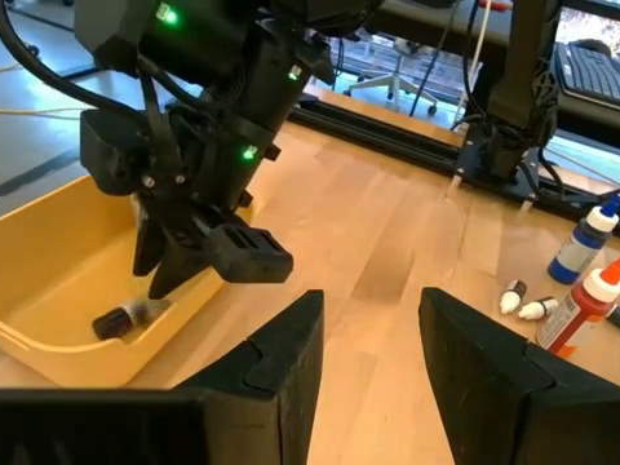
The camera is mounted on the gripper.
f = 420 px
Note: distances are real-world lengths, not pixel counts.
straight-line distance pixel x=311, y=137 to pixel x=203, y=242: 0.428 metres
further back: pixel x=282, y=158 or pixel x=85, y=125: pixel x=282, y=158
camera depth of pixel x=384, y=100: 2.919 metres
depth to pixel x=225, y=180: 0.275 metres
pixel x=203, y=242 depth: 0.263 metres
distant one of pixel x=270, y=297, pixel x=311, y=137: pixel x=311, y=137
measured distance pixel x=225, y=180 to pixel x=270, y=297: 0.156 metres
